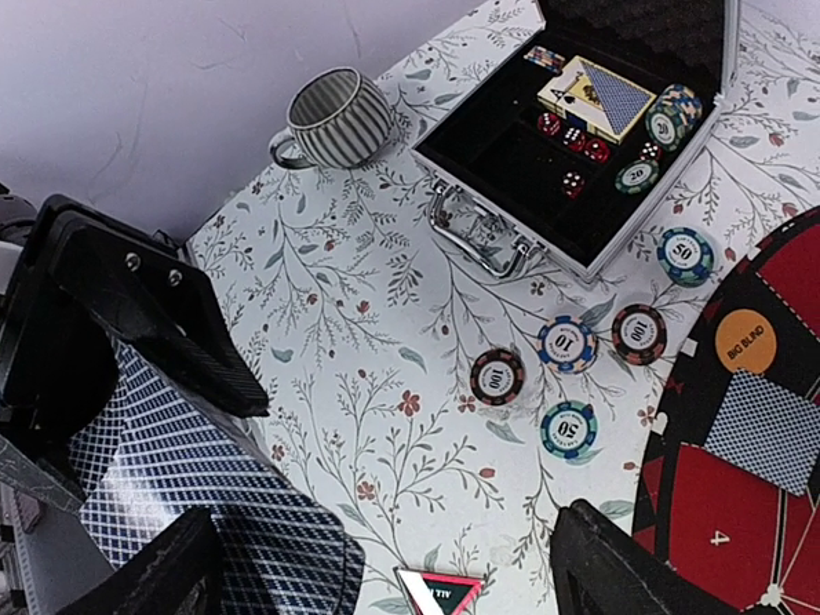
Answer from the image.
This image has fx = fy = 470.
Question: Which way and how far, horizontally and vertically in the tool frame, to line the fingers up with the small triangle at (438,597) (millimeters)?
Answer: Move the gripper 40 mm right and 231 mm down.

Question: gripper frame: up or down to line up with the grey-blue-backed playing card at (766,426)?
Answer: Shift down.

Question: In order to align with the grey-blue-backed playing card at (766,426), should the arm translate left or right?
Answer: That's right.

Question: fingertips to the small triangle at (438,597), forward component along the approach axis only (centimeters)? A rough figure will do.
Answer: It's 10 cm.

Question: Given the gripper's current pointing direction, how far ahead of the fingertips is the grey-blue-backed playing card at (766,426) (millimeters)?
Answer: About 108 mm.

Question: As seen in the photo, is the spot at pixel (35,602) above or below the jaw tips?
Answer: In the photo, the spot at pixel (35,602) is below the jaw tips.

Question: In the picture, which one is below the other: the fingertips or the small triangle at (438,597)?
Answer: In the picture, the small triangle at (438,597) is below the fingertips.

